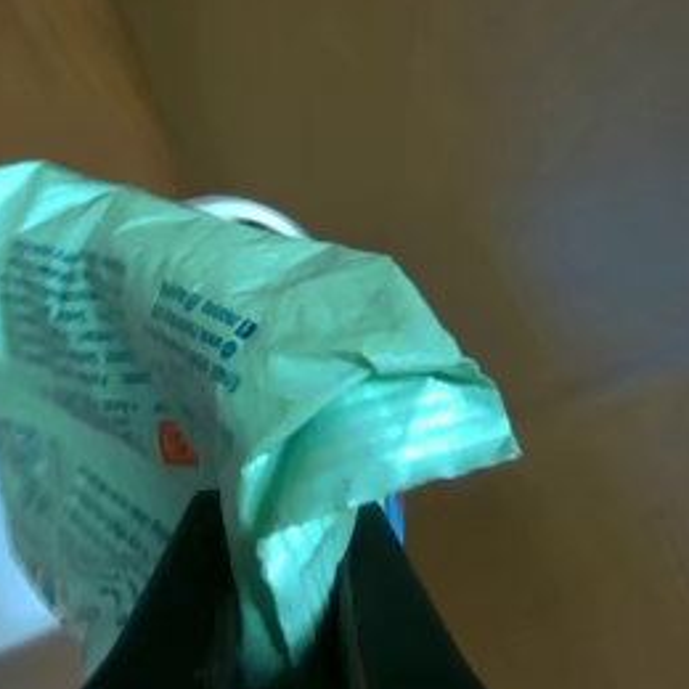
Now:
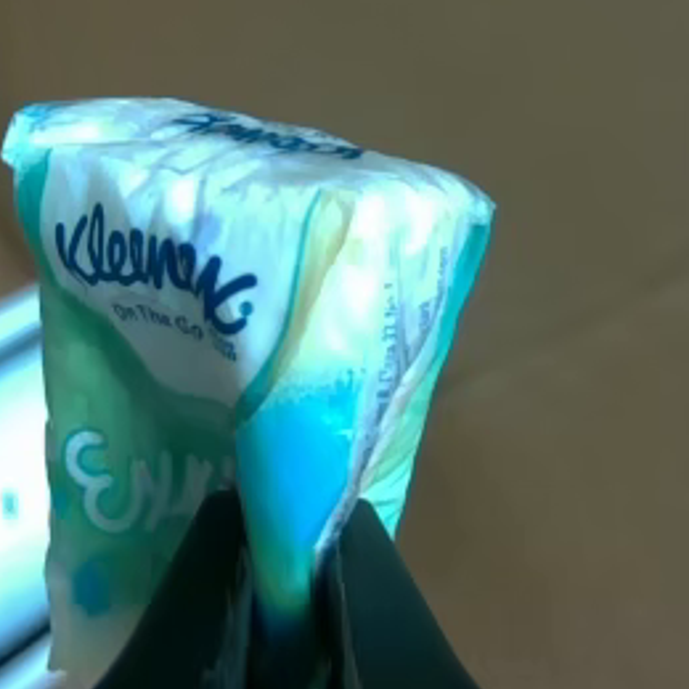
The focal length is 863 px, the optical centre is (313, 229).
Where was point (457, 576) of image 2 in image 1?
[601, 607]
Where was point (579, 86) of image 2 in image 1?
out of view
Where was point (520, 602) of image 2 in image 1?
[674, 649]
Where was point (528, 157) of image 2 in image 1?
out of view
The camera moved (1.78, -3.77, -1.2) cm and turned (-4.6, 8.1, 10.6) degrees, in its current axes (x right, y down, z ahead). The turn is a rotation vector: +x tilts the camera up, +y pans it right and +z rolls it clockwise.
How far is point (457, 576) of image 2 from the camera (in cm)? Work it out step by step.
Match in image 1: (601, 607)
Lens distortion: small
Corrected for the turn = (601, 607) rotated by (4.6, -8.1, -10.6) degrees = (518, 470)
Parallax in y = 470 - 576 = -106 px
Pixels from centre = 470 - 229 = 241 px
Depth = (focal length * move down - pixels from centre * move ahead) / parallax = (863 * (-3.77) - 241 * (-1.2)) / (-106) = (-3253.51 - (-289.2)) / (-106) = -2964.31 / (-106) = 28.0 cm
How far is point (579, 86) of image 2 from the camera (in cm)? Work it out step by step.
Match in image 1: out of view, so can't triangulate
Estimated depth: about 20.7 cm
